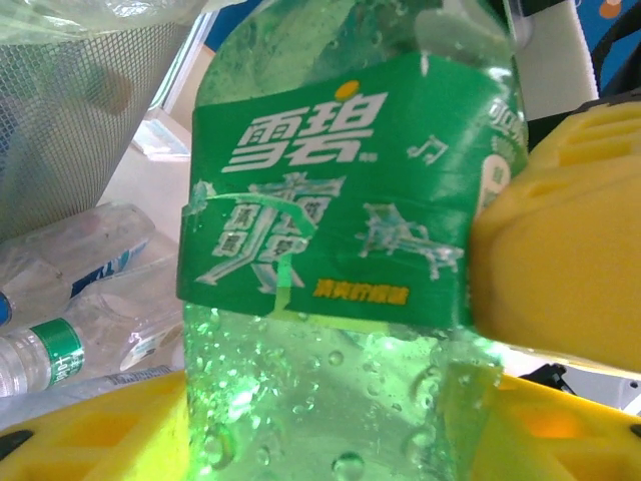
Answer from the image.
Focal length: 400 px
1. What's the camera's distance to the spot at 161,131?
That's 62.6 centimetres.
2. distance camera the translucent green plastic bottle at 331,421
Depth: 6.5 centimetres.
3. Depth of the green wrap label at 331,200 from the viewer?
Depth: 5.9 centimetres.
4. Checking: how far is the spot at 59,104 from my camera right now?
Somewhere near 24.0 centimetres.
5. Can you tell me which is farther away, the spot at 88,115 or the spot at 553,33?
The spot at 88,115 sits farther back.
